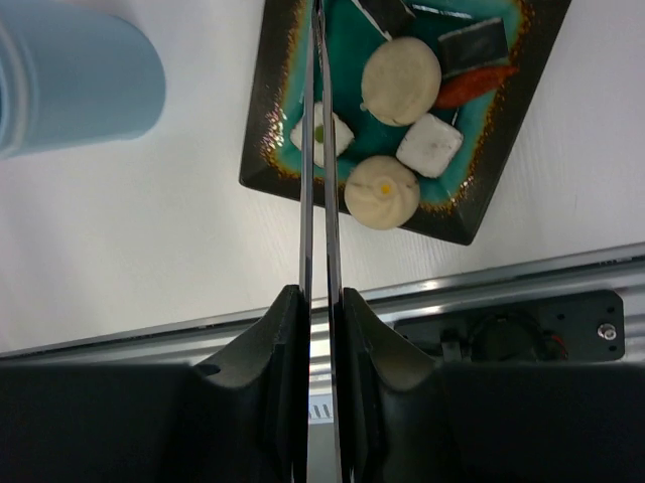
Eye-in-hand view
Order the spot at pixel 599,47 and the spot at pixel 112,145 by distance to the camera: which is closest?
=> the spot at pixel 599,47
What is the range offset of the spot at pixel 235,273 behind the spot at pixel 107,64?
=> ~4.7 in
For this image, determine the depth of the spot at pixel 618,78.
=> ~11.4 in
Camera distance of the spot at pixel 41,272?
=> ~17.7 in
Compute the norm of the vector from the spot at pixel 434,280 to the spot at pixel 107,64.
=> ~12.7 in
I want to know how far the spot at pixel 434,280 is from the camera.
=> ~14.7 in
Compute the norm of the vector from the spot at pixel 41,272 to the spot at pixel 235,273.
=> ~9.4 in
